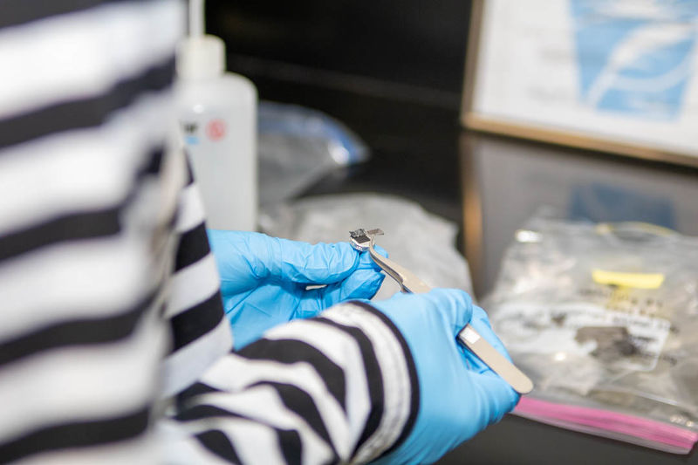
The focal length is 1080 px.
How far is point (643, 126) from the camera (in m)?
0.965
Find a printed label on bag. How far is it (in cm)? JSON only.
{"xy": [583, 333], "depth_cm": 71.6}
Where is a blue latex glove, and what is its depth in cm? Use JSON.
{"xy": [284, 278], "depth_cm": 60.5}
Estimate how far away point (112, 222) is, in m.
0.404
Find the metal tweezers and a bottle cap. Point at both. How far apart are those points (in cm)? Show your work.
Metal tweezers: at (464, 334), depth: about 56.2 cm
Bottle cap: at (201, 57), depth: about 74.8 cm
Difference across the image: about 23.8 cm
Depth difference = 74.8 - 56.2 = 18.6 cm
Distance = sqrt(difference across the image^2 + depth difference^2) = sqrt(23.8^2 + 18.6^2) = 30.2 cm
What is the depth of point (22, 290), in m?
0.403
